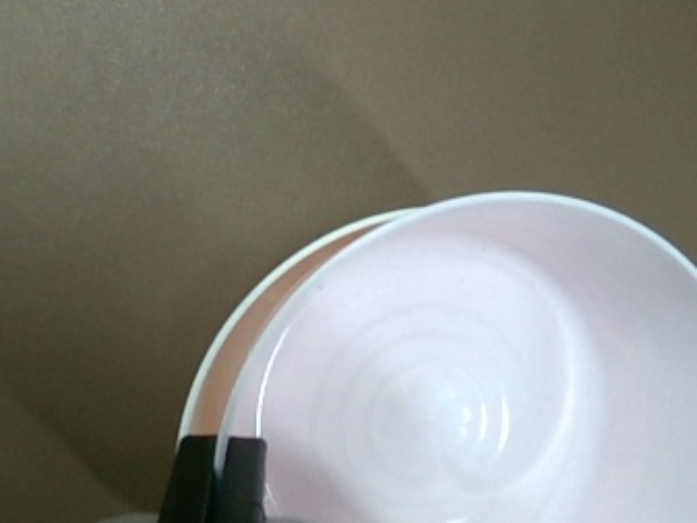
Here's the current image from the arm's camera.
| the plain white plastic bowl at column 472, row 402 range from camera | 19.7 centimetres |
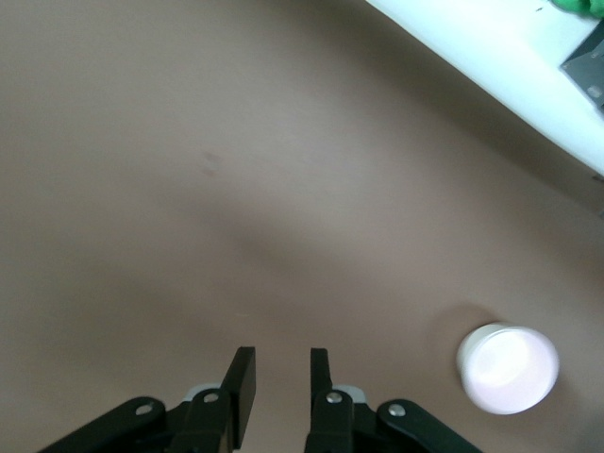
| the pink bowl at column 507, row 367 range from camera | 51.6 centimetres |
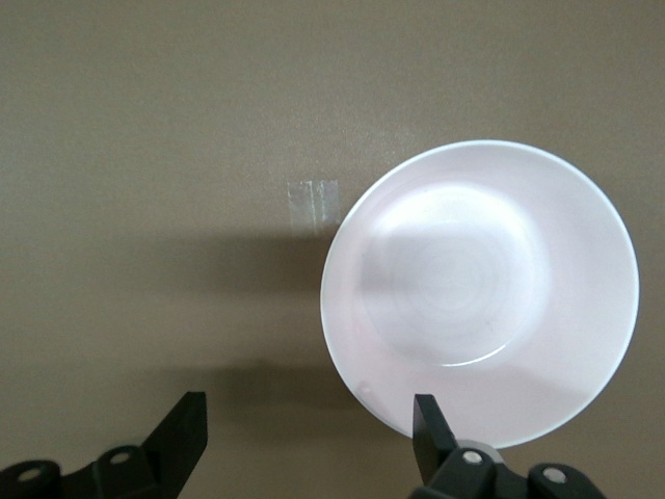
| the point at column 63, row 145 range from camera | 18.6 centimetres |
